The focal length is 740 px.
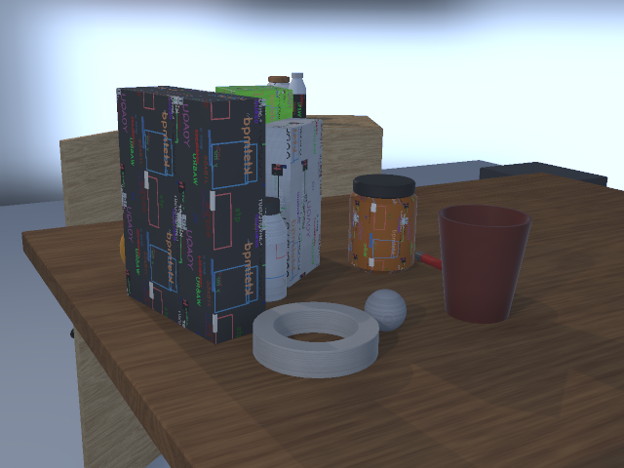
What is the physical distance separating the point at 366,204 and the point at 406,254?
0.255 ft

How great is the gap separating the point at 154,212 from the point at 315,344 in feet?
0.699

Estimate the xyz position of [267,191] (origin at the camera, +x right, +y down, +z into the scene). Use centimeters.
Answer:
(-4.8, -4.6, 79.3)

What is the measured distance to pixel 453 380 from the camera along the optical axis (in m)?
0.604

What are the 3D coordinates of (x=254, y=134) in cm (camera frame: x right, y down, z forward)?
(-5.0, -8.7, 64.2)

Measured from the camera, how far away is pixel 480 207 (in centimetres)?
76.5

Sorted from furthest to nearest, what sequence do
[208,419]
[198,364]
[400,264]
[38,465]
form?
[38,465]
[400,264]
[198,364]
[208,419]

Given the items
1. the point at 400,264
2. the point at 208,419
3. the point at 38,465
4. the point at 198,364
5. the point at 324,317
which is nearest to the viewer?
the point at 208,419

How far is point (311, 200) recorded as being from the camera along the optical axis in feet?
2.760

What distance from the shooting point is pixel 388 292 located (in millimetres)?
690

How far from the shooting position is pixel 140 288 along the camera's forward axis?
75.4 cm

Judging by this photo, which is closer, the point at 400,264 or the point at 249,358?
the point at 249,358

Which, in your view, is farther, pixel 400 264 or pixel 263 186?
pixel 400 264

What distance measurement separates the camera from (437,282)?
32.99 inches

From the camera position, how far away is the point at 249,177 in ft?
2.126

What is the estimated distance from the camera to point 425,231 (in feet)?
3.432

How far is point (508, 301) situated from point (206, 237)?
11.91 inches

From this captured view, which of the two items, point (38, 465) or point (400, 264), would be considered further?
point (38, 465)

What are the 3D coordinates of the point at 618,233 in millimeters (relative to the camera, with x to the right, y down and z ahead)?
(437, -1, 1053)

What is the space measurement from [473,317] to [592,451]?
229 mm

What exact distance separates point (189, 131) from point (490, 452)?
35.4 centimetres

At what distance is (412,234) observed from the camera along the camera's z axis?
86.3 centimetres
